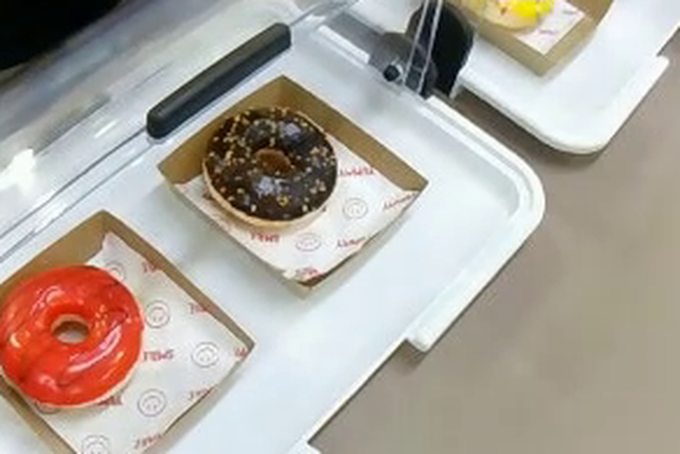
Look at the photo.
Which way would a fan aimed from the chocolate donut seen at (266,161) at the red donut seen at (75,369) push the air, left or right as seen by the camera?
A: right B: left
B

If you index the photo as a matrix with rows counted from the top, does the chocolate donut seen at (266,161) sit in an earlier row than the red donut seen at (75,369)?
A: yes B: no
A

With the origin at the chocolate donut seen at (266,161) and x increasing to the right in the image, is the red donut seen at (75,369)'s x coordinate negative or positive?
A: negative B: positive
A

